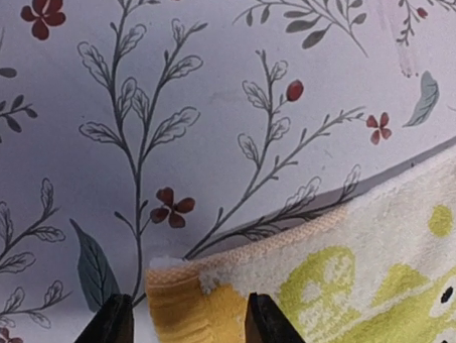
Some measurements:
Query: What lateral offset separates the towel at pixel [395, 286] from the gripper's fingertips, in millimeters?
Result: Roughly 87 millimeters to the right.
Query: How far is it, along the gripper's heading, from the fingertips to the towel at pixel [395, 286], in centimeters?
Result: The towel at pixel [395, 286]: 1.8 centimeters.
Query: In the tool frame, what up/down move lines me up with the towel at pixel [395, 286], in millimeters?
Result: It's 22 millimeters down in the gripper's frame.
